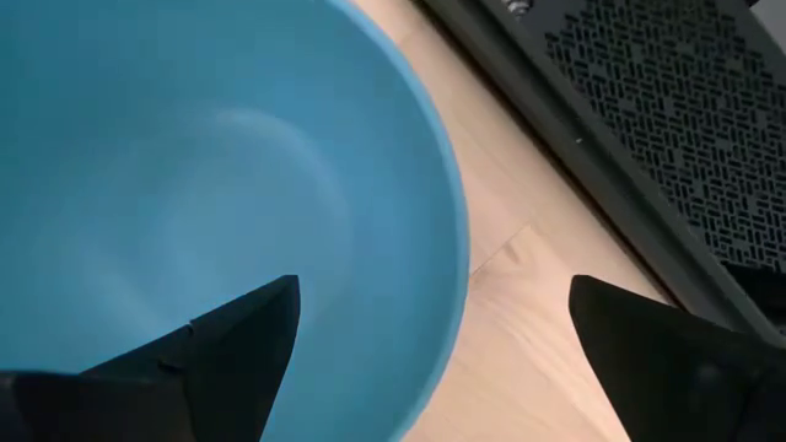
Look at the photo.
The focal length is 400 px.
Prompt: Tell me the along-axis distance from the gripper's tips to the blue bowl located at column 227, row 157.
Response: 2.6 in.

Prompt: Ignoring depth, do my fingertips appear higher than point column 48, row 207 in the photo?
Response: No.

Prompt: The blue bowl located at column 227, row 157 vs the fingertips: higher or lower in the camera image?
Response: The blue bowl located at column 227, row 157 is higher in the camera image.

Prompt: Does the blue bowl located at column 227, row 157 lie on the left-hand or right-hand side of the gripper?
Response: From what I can see, left.

